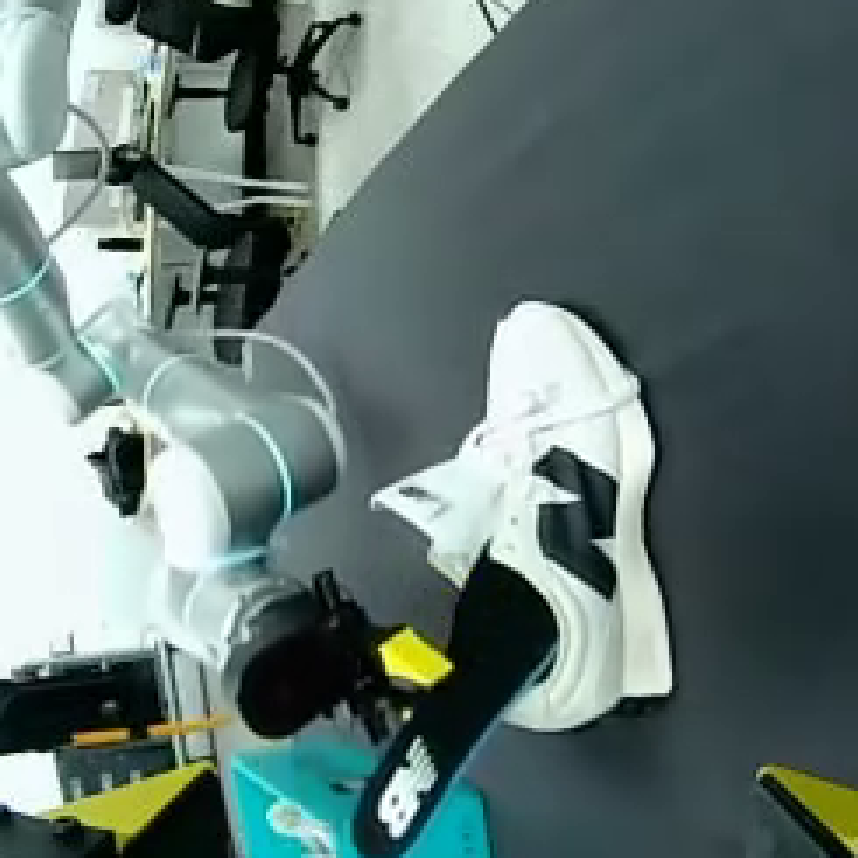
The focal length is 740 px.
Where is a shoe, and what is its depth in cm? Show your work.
Position in the image: (562, 439)
Edge pixels: (536, 301), (601, 716)
Size in pixels = sqrt((601 - 536)**2 + (716 - 301)**2) = 420 px
Actual size ~ 27.9 cm
Distance from the camera = focal length * actual size / size in pixels = 740 * 27.9 / 420 = 49.2 cm
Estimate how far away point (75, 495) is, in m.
3.01
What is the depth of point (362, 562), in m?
0.87
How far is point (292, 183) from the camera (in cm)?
319.1
